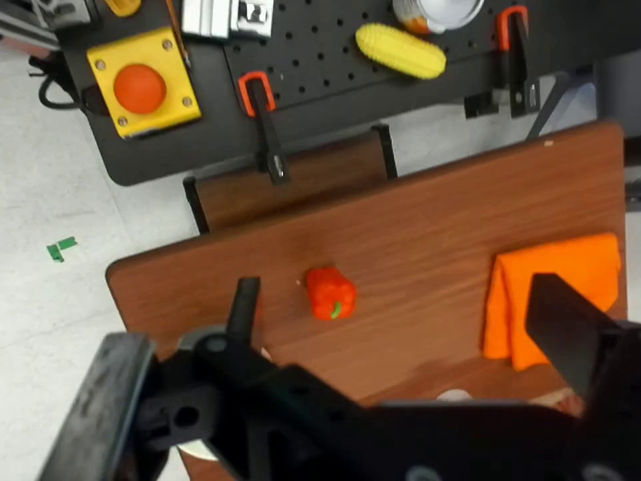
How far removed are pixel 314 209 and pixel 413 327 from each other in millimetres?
193

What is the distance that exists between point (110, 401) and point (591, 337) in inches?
4.61

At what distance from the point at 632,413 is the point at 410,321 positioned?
508 millimetres

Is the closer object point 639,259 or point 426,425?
point 426,425

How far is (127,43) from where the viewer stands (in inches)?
15.86

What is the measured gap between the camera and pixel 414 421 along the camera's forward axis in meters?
0.092

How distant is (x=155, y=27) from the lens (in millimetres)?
445

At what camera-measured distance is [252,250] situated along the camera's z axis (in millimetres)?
517

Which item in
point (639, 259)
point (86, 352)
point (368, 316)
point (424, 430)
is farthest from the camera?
point (639, 259)

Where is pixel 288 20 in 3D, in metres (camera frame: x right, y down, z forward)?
(-0.030, -0.208, 0.462)

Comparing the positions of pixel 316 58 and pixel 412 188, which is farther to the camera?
pixel 412 188

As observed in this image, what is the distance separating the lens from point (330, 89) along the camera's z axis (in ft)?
1.593

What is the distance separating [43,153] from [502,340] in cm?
106.6

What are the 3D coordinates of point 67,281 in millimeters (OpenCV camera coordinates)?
(-646, 105, 1235)

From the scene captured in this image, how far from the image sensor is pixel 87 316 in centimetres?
127.2

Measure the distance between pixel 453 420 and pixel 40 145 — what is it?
49.53 inches

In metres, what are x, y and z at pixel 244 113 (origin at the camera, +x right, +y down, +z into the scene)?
(-0.075, -0.125, 0.480)

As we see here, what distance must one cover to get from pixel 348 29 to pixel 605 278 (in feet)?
1.387

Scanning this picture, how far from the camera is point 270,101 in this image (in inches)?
18.56

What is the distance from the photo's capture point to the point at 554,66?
0.523 metres

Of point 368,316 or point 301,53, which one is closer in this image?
point 301,53

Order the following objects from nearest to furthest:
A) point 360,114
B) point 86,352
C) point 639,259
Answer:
point 360,114
point 86,352
point 639,259

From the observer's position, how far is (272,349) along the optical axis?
559 mm
